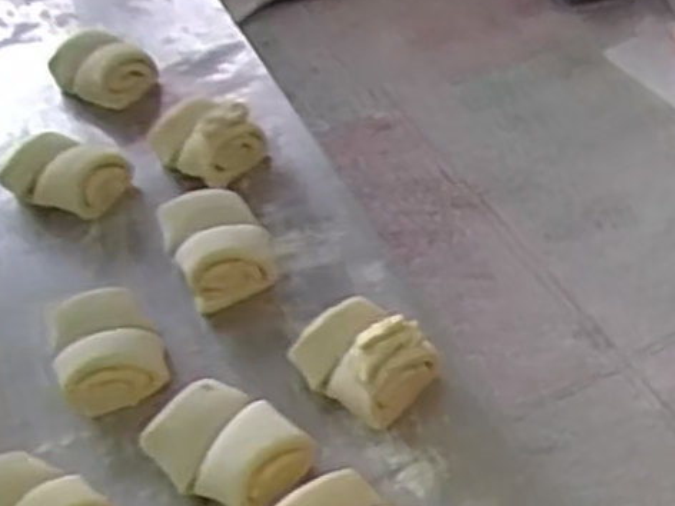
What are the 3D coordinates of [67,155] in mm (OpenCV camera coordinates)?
(-204, -74, 813)

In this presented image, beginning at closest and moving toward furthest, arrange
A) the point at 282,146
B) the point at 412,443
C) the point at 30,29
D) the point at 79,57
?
1. the point at 412,443
2. the point at 282,146
3. the point at 79,57
4. the point at 30,29

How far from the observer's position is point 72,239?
78.6 cm

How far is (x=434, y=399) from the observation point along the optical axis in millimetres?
630

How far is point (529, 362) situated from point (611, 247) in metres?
0.294

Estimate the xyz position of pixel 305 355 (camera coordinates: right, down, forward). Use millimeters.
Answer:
(-19, 62, 645)

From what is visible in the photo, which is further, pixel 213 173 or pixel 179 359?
pixel 213 173

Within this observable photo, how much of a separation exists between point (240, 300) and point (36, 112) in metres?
0.310

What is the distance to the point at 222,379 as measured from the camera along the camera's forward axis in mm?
650

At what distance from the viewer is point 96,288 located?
715 millimetres

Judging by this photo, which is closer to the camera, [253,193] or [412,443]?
[412,443]

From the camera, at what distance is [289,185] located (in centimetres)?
81.2

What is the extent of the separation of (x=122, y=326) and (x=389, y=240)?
1228 mm

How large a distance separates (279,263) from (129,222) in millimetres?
132

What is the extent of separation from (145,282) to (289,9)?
192.4 centimetres

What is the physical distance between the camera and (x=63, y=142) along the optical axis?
82.6cm

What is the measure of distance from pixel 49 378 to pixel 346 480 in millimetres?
214

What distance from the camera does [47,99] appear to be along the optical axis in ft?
3.034

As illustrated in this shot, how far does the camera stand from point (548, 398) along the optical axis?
1.580 metres

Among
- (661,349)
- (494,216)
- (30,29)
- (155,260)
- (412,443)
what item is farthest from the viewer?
(494,216)

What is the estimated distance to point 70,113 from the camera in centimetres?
91.4

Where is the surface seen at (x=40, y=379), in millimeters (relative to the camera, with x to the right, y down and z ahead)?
(-185, 79, 674)

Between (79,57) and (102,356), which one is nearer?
(102,356)
